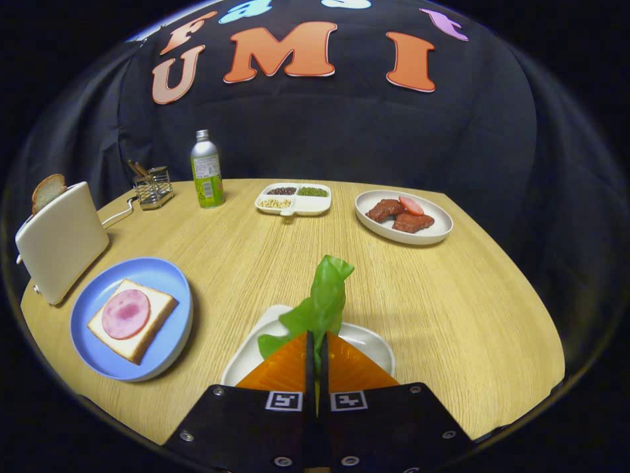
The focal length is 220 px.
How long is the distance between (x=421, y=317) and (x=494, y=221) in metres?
0.77

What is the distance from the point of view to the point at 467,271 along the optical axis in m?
0.29

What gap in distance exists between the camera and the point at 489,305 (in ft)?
0.74

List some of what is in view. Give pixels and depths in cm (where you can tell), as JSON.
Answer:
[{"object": "cream toaster", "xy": [61, 240]}, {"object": "blue plate", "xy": [169, 276], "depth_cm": 24.3}, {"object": "white tray", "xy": [375, 344], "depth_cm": 18.4}]

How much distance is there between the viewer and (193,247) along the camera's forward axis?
33.0cm

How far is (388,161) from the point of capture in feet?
2.10

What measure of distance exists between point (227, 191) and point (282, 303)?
450 millimetres

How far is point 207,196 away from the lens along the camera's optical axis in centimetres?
44.6

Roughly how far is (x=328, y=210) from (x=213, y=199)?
0.27 metres

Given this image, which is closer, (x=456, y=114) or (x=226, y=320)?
(x=226, y=320)

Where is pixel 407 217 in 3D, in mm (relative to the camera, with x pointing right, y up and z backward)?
(185, 44, -408)

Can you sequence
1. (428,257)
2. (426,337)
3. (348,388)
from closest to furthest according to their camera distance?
(348,388) < (426,337) < (428,257)

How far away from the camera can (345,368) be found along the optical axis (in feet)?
0.29

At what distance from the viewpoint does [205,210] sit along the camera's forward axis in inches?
17.93

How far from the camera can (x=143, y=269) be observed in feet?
0.80

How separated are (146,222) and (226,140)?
1.414 ft

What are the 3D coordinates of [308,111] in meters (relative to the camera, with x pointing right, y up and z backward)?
(-0.023, 0.441, -0.565)

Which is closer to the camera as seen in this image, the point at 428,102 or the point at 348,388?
the point at 348,388
